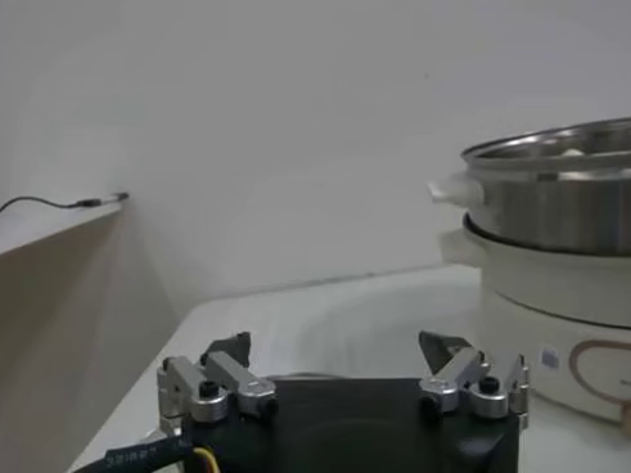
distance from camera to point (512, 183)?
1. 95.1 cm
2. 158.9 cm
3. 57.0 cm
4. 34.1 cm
4
